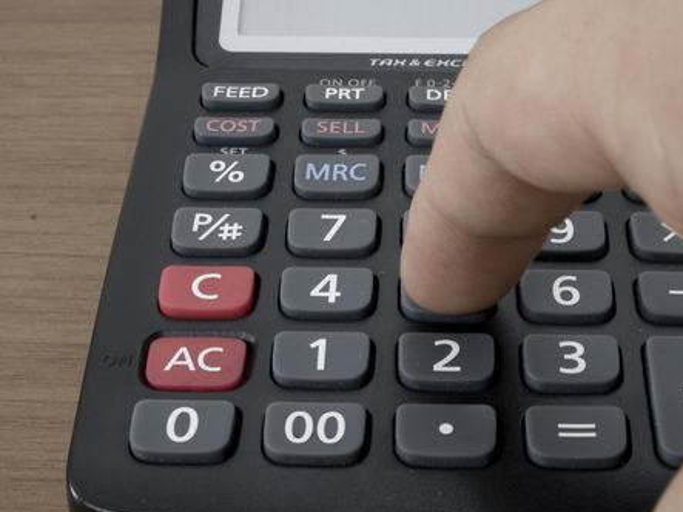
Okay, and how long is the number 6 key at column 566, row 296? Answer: 15mm.
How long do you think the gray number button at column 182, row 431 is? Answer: 15mm.
